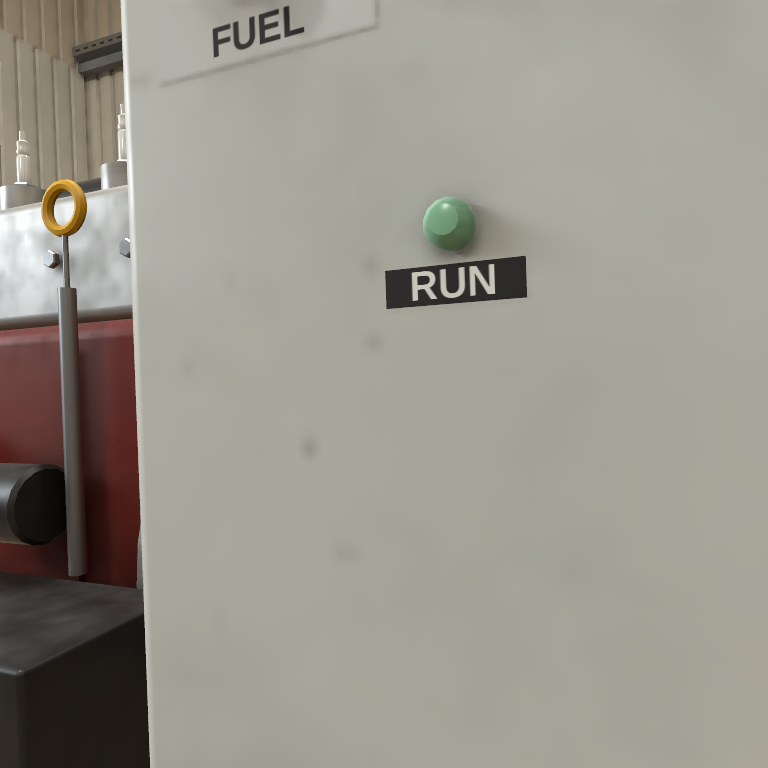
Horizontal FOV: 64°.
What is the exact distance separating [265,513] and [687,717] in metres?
0.127

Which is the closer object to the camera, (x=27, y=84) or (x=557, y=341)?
(x=557, y=341)

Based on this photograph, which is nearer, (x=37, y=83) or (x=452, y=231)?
(x=452, y=231)

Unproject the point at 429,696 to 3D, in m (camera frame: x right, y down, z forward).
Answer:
(0.013, 0.089, 0.174)

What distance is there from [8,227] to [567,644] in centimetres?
52.0

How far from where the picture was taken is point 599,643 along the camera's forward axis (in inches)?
6.17

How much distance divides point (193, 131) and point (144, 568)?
0.490 feet

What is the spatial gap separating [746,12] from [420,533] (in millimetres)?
151

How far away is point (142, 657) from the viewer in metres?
0.351

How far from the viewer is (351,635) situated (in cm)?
18.3

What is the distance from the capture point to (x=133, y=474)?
43.5 centimetres

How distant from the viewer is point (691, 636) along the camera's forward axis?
14.9cm

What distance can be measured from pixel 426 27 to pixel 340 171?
1.78 inches

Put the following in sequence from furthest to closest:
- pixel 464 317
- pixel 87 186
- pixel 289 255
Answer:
pixel 87 186 > pixel 289 255 > pixel 464 317

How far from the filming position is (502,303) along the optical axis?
164 millimetres

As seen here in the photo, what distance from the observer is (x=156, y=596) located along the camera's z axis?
211 millimetres

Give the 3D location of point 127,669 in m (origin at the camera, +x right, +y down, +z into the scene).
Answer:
(-0.142, 0.159, 0.340)

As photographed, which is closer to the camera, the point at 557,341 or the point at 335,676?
the point at 557,341

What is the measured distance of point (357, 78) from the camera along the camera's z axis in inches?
7.05

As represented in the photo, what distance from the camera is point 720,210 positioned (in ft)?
0.474

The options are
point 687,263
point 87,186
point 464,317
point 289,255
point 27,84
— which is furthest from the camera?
point 27,84

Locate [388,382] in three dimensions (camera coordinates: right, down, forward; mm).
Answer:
(1, 0, 177)

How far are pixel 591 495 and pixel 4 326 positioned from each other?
1.663ft
